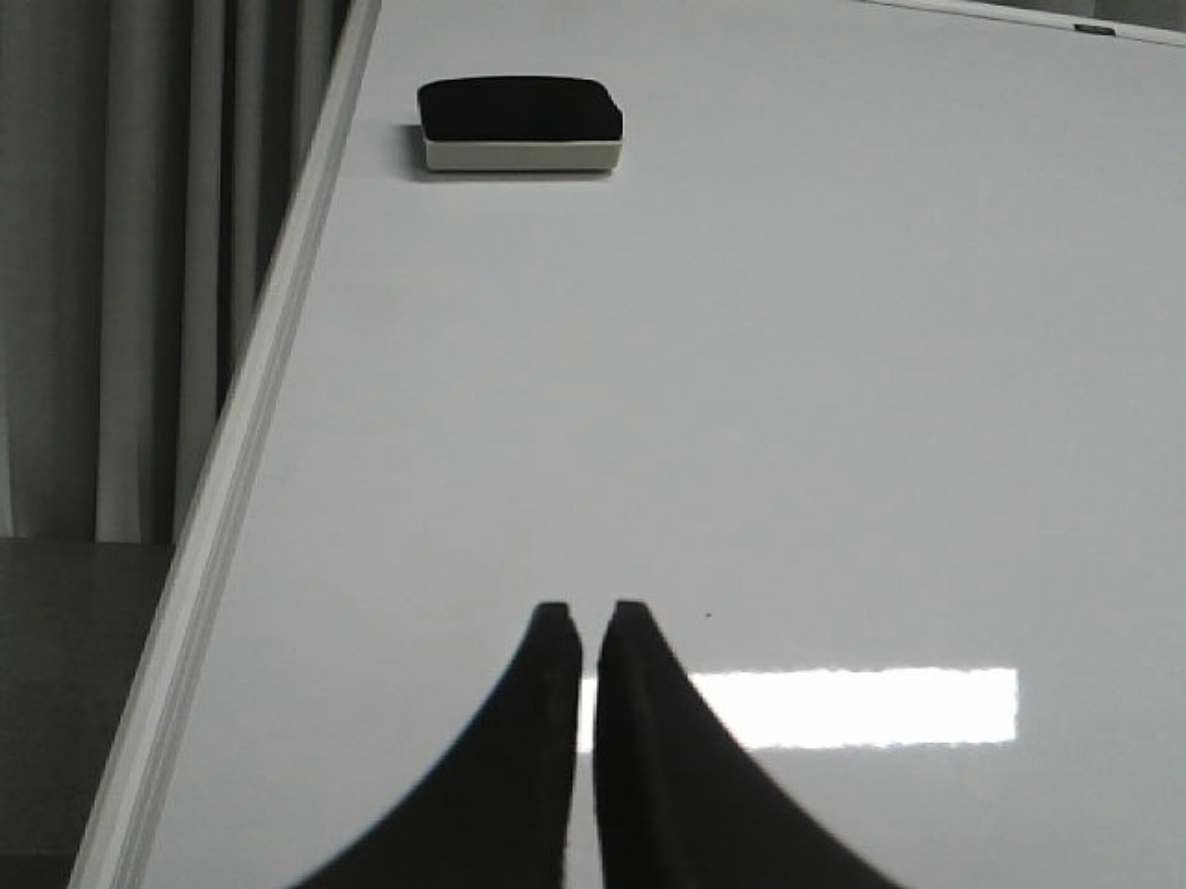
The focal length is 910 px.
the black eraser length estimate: 10.7 cm
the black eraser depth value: 48.1 cm
